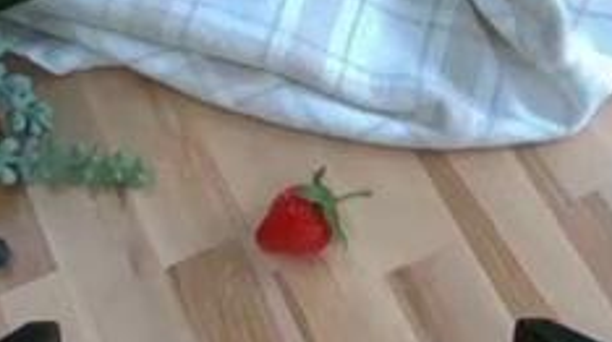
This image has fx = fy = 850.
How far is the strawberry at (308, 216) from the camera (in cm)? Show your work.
Physical span ≈ 3.6 cm
Edge pixels: (274, 198), (343, 236)
Apparent span = sqrt((343 - 274)^2 + (236 - 198)^2) = 79 px
Distance from the camera = focal length * physical span / apparent span = 850 * 3.6 / 79 = 38.7 cm
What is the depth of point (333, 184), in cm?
40.7
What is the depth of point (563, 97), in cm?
41.0
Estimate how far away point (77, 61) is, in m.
0.421
